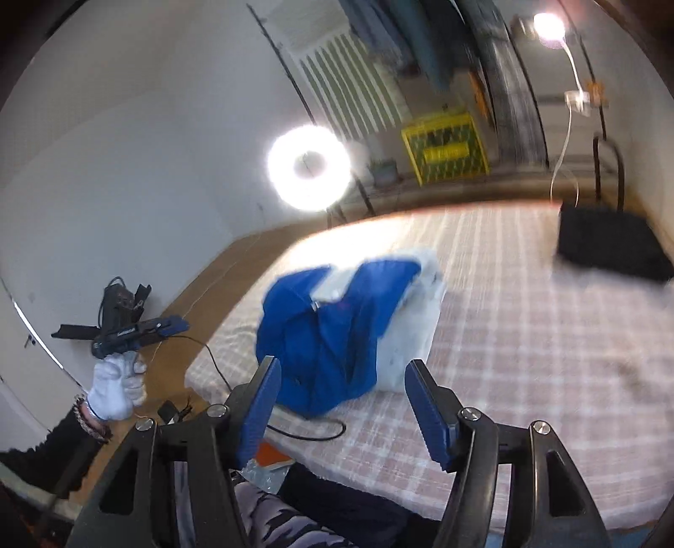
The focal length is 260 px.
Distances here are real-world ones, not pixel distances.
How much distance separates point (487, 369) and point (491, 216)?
1.266 ft

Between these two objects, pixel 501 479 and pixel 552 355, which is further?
pixel 552 355

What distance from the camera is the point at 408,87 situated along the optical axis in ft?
3.136

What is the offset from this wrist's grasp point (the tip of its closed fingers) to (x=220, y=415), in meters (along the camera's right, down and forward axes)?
(-0.043, 0.007, -0.054)

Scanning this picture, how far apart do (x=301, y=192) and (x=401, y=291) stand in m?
0.708

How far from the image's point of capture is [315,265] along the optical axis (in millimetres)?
704

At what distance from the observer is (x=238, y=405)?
84 millimetres

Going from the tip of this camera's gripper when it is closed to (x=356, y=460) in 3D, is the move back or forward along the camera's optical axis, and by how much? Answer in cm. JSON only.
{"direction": "forward", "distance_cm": 12.8}

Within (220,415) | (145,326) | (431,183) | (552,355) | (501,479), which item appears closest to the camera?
(220,415)

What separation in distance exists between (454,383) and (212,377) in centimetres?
51.4

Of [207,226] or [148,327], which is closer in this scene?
[148,327]

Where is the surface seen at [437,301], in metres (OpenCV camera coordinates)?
(0.151, 0.018, 0.393)

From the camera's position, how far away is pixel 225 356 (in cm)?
57.6

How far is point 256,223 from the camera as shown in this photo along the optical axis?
2.377m

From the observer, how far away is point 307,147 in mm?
850

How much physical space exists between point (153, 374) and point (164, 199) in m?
1.605

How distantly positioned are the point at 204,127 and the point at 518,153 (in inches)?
96.25

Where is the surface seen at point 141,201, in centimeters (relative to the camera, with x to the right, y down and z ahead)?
(-180.7, -80.1, 174.4)

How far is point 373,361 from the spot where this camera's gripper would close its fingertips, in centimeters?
19.2

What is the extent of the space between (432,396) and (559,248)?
0.419 meters

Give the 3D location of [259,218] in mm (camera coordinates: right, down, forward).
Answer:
(-781, -677, 2334)

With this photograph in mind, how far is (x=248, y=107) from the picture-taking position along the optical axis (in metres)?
1.574

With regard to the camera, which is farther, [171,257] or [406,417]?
[171,257]

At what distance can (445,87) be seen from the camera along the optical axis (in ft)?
2.101

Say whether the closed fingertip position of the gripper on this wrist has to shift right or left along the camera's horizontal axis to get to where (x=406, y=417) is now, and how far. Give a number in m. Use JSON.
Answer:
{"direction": "right", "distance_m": 0.076}

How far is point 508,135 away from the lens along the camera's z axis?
0.672 meters

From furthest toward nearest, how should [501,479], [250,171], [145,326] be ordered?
[250,171]
[145,326]
[501,479]
